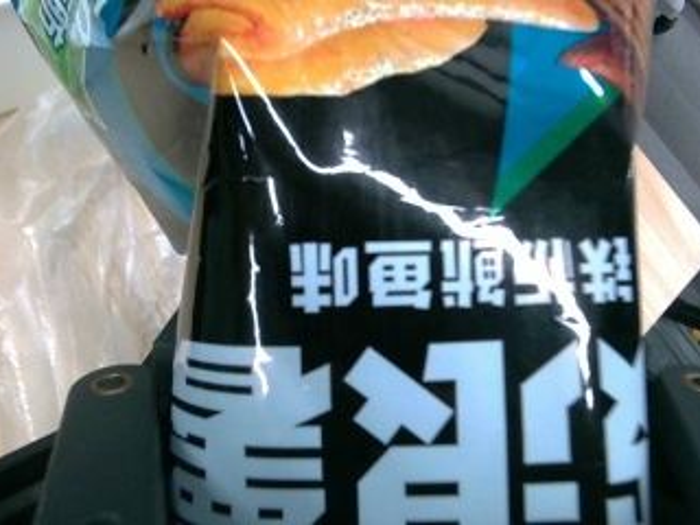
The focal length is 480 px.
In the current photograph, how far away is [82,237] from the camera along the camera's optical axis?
0.23 m

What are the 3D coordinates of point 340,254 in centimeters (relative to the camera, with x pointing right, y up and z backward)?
(-0.1, 0.1, -5.8)

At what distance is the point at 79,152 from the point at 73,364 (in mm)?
96

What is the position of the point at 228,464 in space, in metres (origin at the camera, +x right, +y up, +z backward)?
(-0.016, -0.026, -0.061)

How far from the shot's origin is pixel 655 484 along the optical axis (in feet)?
0.22

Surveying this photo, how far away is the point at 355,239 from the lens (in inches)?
2.30

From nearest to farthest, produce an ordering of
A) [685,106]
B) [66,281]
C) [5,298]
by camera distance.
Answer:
1. [5,298]
2. [66,281]
3. [685,106]

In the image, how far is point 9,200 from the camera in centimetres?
20.4

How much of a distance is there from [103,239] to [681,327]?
1354 millimetres

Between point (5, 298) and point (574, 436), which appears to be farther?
point (5, 298)

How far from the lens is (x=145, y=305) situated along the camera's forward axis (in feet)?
0.77

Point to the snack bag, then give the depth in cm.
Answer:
[401, 272], 5.9 cm

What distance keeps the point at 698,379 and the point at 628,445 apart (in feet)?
0.07

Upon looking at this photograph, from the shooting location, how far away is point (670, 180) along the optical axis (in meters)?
1.38

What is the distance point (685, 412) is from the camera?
0.07 metres

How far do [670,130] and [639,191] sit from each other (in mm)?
1326

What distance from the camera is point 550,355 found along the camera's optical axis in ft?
0.20

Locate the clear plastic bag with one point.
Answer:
[62,272]
